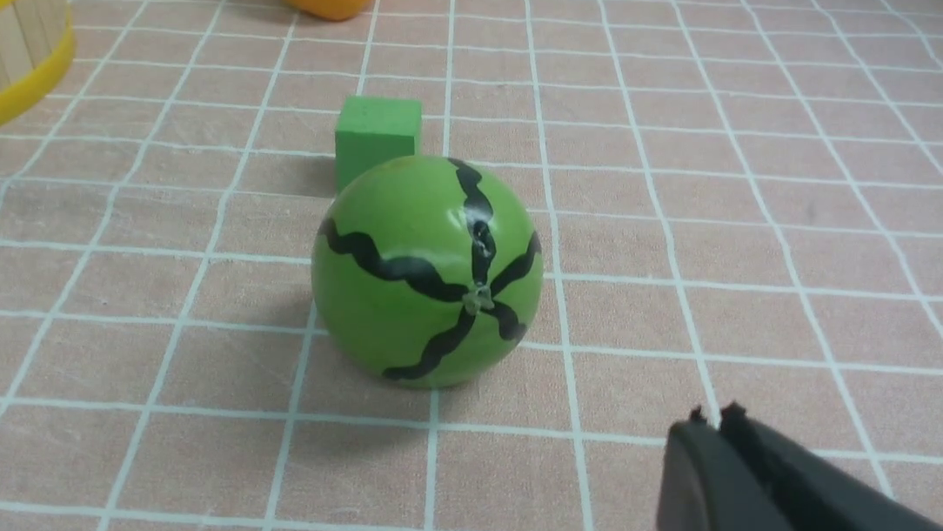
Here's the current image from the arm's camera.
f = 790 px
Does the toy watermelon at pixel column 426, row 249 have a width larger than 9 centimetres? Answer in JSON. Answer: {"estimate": false}
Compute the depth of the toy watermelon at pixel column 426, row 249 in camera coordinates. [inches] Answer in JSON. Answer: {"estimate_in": 9.0}
